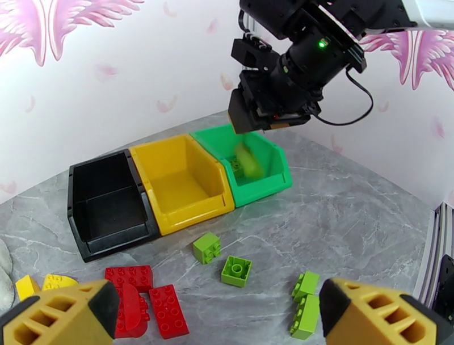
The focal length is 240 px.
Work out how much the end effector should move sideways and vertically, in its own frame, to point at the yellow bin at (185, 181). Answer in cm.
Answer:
6.7 cm to the left and 13.4 cm down
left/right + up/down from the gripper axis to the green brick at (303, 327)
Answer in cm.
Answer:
8.7 cm to the right and 15.1 cm down
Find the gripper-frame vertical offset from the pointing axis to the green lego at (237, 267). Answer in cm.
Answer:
14.9 cm down
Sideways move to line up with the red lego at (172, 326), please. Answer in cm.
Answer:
5.4 cm to the left
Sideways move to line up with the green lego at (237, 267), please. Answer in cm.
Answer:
2.1 cm to the right
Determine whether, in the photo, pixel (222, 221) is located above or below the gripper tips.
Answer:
above
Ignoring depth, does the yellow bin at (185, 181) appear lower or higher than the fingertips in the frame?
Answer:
higher
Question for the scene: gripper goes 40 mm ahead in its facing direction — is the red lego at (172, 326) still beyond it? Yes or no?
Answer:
yes
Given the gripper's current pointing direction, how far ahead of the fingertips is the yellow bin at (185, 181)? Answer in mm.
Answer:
about 348 mm
